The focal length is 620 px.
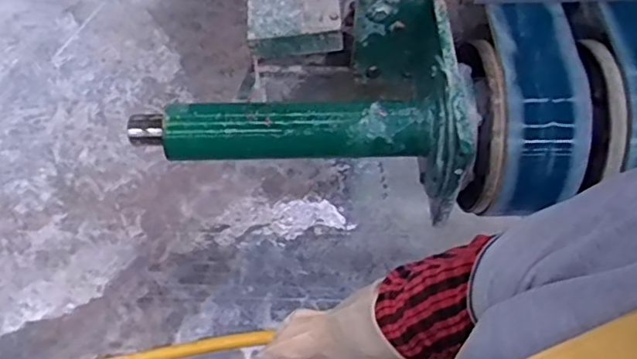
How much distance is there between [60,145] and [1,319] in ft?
1.550

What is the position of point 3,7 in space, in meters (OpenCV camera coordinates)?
(-0.965, -0.527, 1.902)

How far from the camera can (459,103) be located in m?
0.861

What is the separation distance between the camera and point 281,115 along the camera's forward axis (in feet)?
3.087

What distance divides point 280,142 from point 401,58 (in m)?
0.290

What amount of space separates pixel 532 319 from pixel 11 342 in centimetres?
139.7

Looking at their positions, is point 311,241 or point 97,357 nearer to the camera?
point 97,357

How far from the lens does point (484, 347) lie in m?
0.289

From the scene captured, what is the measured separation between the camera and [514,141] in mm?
897

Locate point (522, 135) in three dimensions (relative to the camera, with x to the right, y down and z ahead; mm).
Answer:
(295, -64, 896)

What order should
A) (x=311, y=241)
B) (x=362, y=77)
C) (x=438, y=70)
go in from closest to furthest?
(x=438, y=70)
(x=362, y=77)
(x=311, y=241)

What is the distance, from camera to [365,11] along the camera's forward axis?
1.004m

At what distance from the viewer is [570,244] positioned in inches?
11.12

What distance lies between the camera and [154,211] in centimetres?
157.1

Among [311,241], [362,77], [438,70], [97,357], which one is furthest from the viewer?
[311,241]

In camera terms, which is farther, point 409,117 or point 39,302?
point 39,302

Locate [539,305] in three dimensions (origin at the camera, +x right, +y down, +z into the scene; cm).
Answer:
(9.6, 5.5, 27.0)

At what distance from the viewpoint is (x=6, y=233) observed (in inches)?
59.57

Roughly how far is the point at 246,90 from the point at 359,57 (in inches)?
26.32

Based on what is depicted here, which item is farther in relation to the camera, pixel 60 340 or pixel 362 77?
pixel 60 340

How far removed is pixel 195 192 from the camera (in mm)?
1603

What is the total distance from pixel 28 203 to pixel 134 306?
40.6cm

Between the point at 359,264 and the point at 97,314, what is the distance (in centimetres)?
62.5
